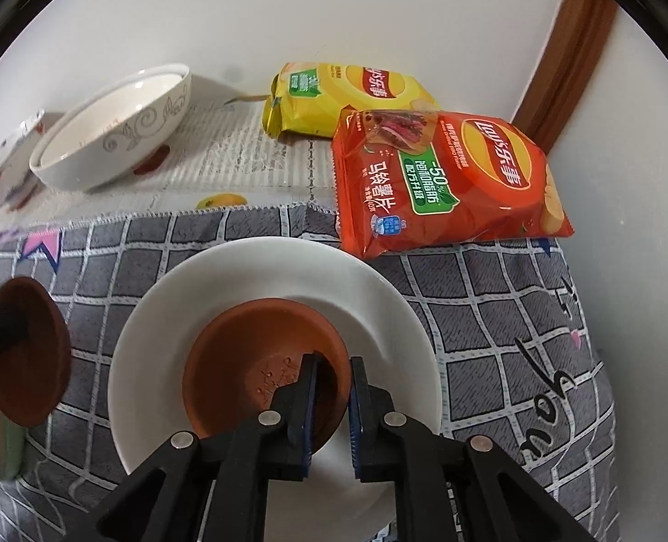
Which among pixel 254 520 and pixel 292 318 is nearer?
pixel 254 520

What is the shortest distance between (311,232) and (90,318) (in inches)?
6.53

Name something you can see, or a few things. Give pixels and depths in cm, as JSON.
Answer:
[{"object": "white bowl", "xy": [234, 273], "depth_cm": 11.2}, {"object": "red crisp bag", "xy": [441, 182], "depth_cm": 15.3}, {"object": "checked cloth", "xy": [487, 301], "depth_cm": 17.2}]

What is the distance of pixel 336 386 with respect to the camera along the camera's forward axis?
0.102m

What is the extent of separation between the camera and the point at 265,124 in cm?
21.4

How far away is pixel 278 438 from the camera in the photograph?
2.69 inches

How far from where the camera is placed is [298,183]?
21.5 cm

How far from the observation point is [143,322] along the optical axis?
0.091 m

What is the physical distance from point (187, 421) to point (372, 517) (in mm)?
84

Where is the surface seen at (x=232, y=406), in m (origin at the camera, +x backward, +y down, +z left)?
(-0.107, 0.058, 0.044)

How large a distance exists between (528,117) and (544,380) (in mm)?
377

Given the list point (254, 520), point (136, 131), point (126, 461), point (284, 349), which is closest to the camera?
point (254, 520)

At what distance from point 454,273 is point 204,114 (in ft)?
1.026

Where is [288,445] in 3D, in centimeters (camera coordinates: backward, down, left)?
(-6.7, 4.8, 1.3)

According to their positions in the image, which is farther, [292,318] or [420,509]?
[292,318]

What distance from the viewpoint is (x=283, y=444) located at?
67mm

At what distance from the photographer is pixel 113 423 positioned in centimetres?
6.6

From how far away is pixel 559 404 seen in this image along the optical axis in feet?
0.394
